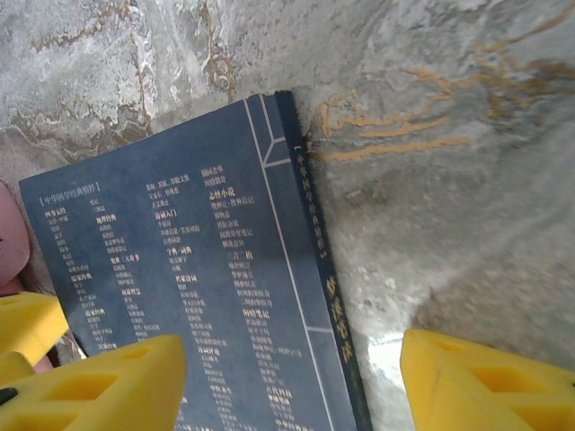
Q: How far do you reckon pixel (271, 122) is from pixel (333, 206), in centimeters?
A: Best guess: 3 cm.
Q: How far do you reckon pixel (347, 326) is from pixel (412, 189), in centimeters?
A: Best guess: 5 cm.
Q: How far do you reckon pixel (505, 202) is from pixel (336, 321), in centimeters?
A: Best guess: 5 cm.
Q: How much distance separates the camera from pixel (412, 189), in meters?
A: Pixel (412, 189) sits about 0.08 m away.
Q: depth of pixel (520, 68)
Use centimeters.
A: Close to 7 cm.
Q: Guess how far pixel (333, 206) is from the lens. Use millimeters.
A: About 96 mm from the camera.
